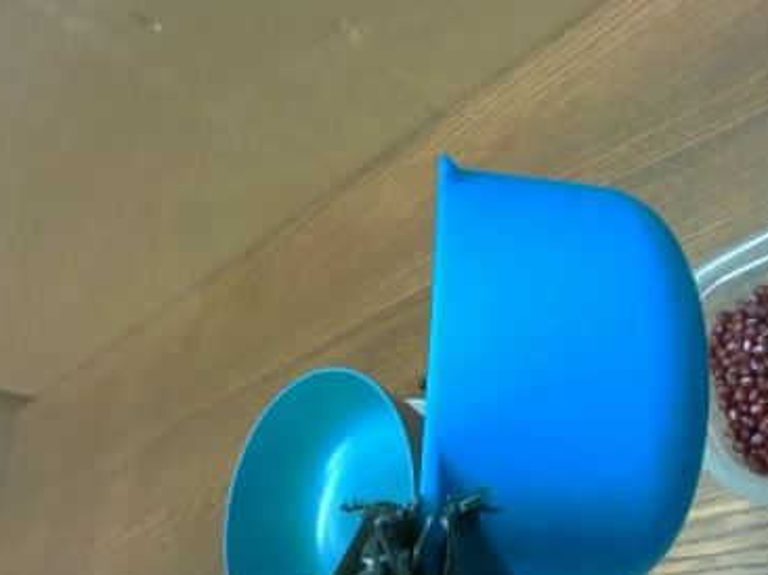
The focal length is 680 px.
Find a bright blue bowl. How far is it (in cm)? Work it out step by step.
Location: (332, 443)
Endpoints: (225, 563), (393, 399)
Size in the image = √((393 - 225)² + (563 - 399)²) = 235 px
True size ≈ 14.8 cm
Depth = focal length × true size / size in the image = 680 × 14.8 / 235 = 42.8 cm
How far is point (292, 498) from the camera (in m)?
0.467
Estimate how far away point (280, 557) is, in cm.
44.8
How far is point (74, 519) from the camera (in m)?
0.801
